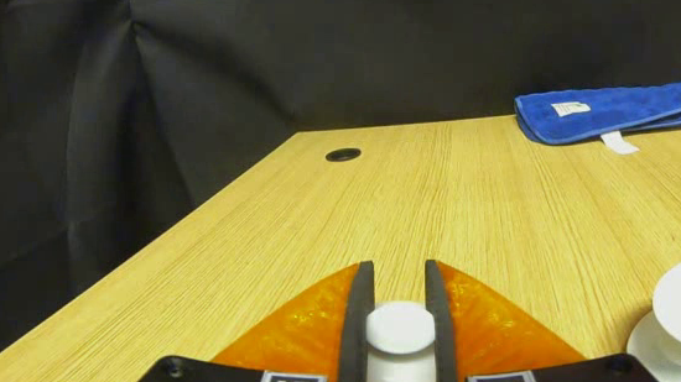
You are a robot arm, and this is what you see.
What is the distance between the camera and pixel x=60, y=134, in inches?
I'd estimate 21.1 in.

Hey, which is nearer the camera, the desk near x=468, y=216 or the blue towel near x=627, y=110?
The desk is nearer the lens.

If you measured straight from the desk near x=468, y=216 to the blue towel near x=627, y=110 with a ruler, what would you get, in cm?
Just about 33.0 cm.

